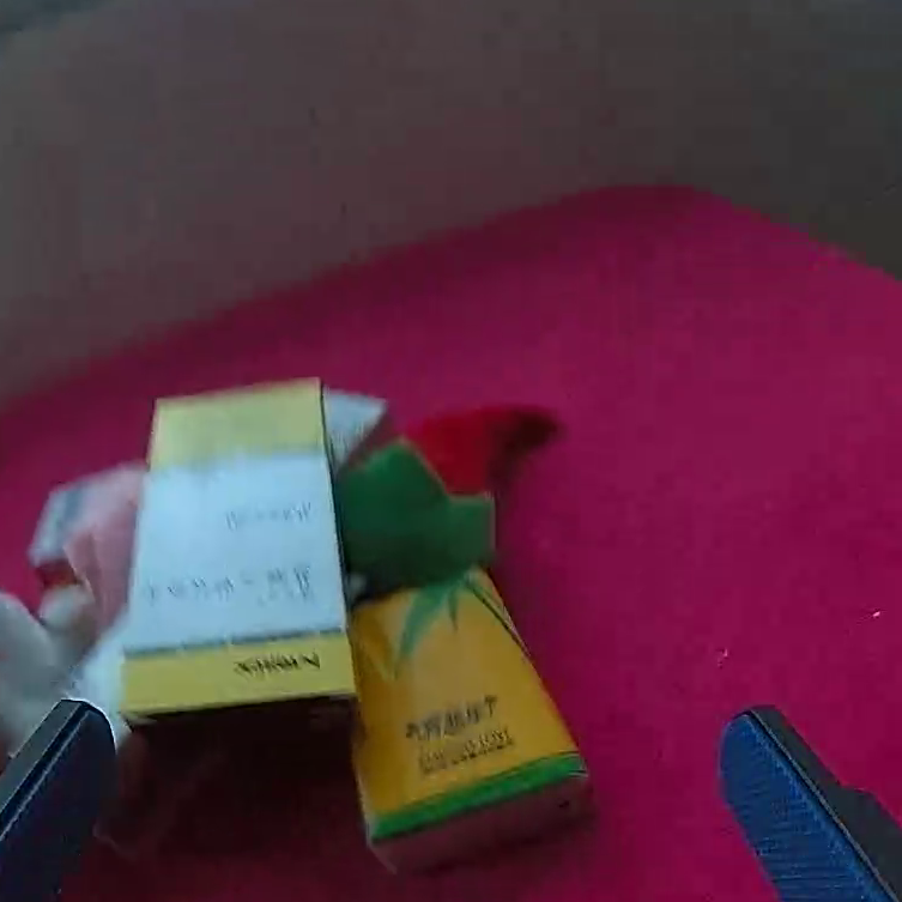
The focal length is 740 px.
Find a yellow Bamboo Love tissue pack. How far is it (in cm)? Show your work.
Location: (468, 762)
Edges: (354, 750), (543, 687)
Span in pixels = √((543 − 354)² + (750 − 687)²) = 199 px
True span ≈ 4.6 cm
Distance = focal length × true span / span in pixels = 740 × 4.6 / 199 = 17.1 cm
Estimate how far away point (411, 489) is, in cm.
20.8
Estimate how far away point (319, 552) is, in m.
0.183
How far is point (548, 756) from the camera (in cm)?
15.3
